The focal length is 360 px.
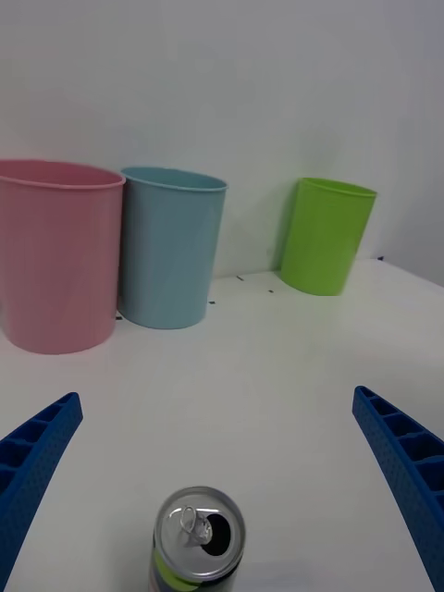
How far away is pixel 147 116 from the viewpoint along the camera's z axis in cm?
56.5

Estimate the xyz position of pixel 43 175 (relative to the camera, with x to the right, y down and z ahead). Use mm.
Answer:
(-249, -172, 506)

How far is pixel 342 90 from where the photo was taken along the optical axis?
29.08 inches

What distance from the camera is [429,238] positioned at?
3.977 ft

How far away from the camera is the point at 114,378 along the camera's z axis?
0.456m

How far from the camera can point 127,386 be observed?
44.7 cm

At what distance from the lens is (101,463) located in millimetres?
345

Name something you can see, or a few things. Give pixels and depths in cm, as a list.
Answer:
- can (196,541): 19.9 cm

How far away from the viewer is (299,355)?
56.5 cm

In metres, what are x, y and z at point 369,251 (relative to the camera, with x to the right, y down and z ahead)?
(0.438, -0.137, 1.065)

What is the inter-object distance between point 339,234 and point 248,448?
0.493 metres

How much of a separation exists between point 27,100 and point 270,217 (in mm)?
493

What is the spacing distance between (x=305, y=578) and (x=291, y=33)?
765 mm

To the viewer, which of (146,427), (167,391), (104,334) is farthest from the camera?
(104,334)

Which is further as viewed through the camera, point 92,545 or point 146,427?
point 146,427

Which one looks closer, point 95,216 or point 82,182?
point 95,216

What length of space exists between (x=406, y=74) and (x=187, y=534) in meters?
0.981

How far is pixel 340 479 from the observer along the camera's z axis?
0.367 meters
